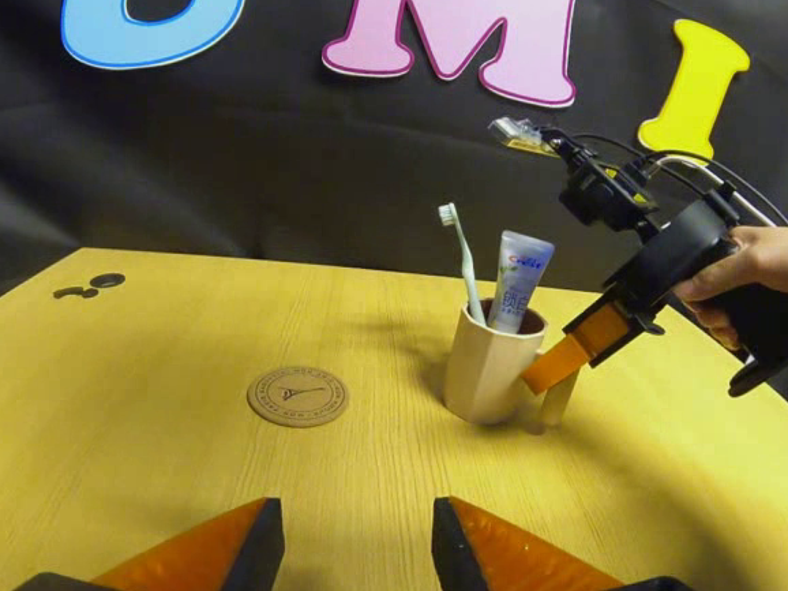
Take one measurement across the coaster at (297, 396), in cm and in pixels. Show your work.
Physical span ≈ 9.3 cm
Opposite edges: (247, 397), (349, 397)
Span in pixels = 349 - 247 = 102 px
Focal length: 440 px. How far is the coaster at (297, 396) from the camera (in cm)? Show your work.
Depth = focal length * physical span / span in pixels = 440 * 9.3 / 102 = 40.1 cm
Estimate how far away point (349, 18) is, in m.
0.43
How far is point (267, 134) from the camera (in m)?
0.55
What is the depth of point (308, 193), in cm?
62.0
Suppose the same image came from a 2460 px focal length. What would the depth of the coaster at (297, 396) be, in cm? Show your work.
Depth = focal length * physical span / span in pixels = 2460 * 9.3 / 102 = 224.3 cm
